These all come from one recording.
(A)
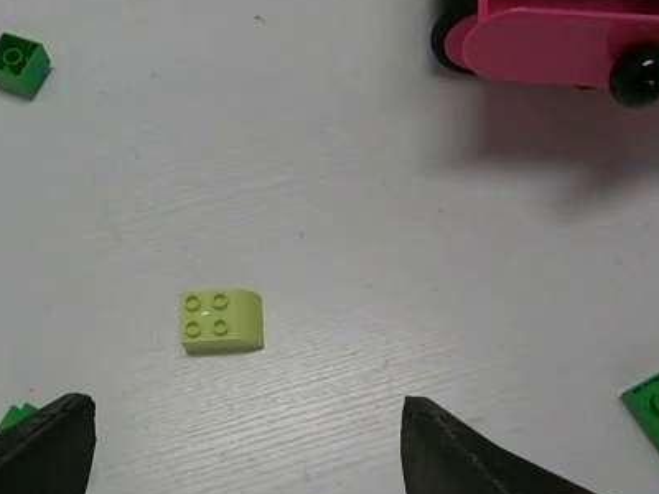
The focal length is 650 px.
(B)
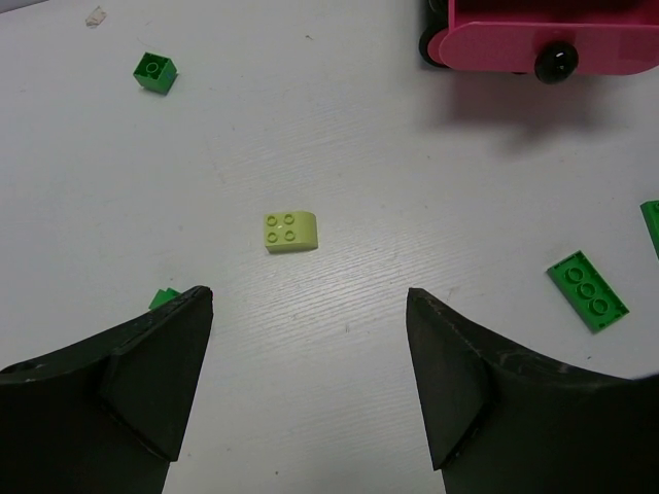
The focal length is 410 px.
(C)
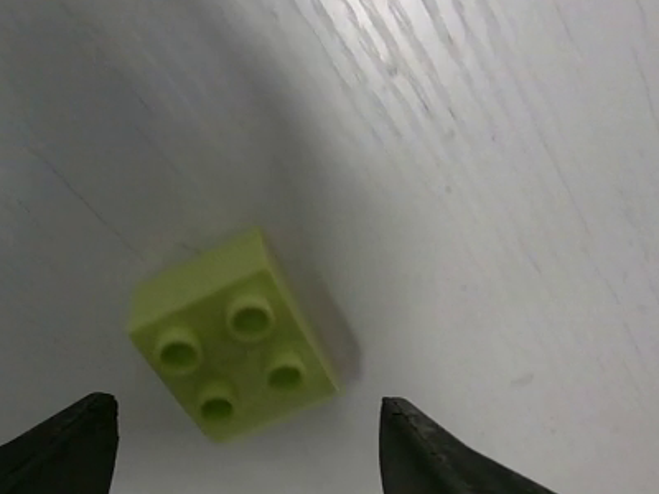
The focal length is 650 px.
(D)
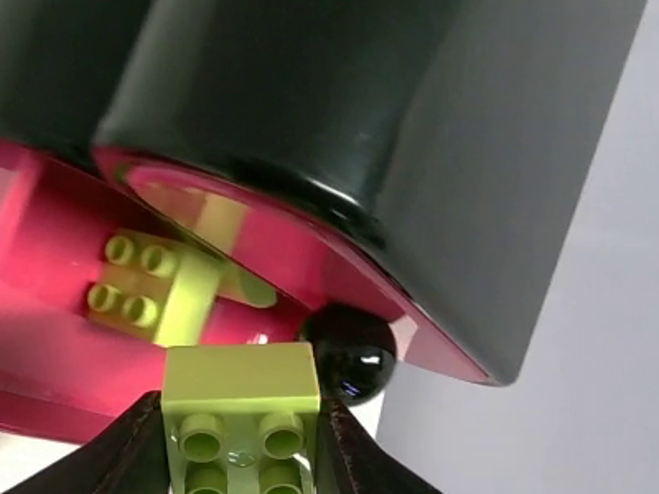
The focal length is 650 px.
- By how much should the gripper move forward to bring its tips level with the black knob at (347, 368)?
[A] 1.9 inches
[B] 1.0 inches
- B
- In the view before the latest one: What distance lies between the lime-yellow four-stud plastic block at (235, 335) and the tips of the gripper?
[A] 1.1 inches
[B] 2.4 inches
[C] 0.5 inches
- A
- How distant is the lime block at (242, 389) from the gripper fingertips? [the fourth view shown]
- 0.6 inches
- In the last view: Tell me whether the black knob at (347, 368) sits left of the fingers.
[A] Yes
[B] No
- B
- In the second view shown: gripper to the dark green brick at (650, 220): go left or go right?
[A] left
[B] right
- B
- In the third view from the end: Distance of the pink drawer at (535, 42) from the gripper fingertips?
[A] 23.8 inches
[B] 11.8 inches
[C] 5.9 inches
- B
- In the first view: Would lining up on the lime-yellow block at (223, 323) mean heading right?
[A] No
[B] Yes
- A
